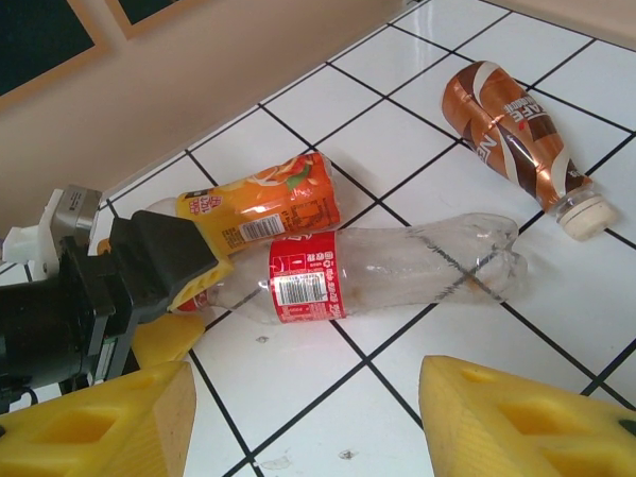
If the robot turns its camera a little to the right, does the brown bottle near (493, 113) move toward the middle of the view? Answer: yes
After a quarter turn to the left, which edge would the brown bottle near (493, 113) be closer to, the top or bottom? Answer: top
